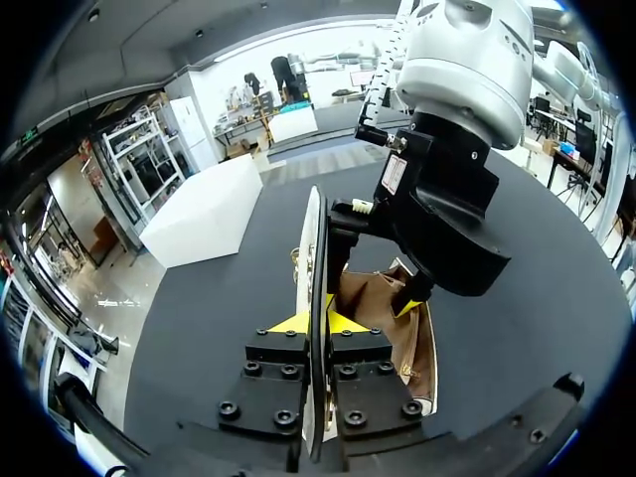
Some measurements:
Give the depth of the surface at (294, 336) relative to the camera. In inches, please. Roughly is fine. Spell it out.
Three inches.
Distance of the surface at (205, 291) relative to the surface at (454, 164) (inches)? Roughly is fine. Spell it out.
Twenty inches.
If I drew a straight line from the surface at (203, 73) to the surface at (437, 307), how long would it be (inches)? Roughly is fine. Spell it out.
Two hundred forty-two inches.
